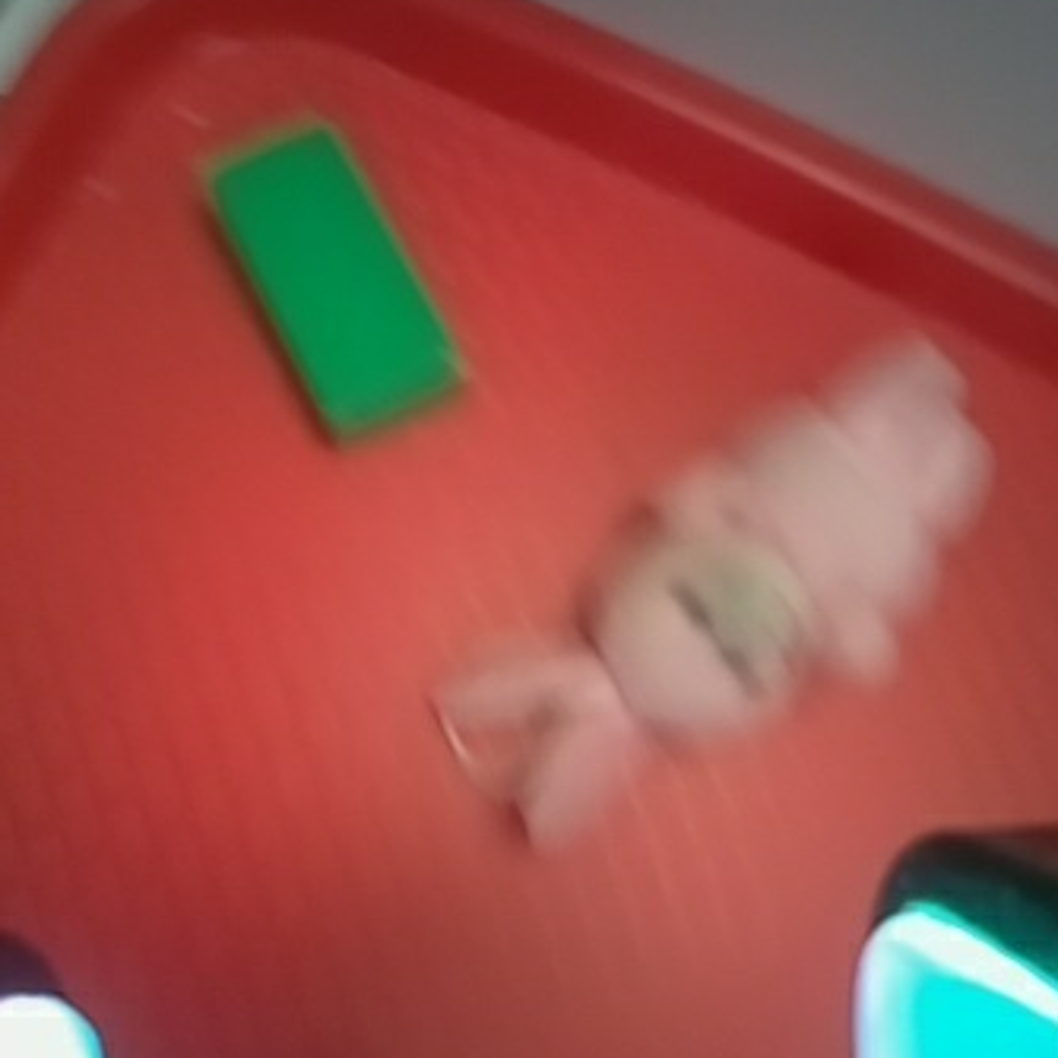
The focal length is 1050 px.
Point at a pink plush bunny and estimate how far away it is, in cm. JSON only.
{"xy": [774, 565], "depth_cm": 18.3}
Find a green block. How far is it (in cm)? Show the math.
Position in the image: (331, 270)
Edge pixels: (268, 311), (397, 244)
Size in pixels = sqrt((397 - 268)^2 + (311 - 244)^2) = 145 px
Physical size ≈ 2.8 cm
Depth = focal length * physical size / size in pixels = 1050 * 2.8 / 145 = 20.3 cm
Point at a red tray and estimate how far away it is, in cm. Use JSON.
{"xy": [61, 657], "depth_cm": 19.8}
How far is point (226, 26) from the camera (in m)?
0.217
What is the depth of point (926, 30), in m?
0.234
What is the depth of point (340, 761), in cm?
19.9
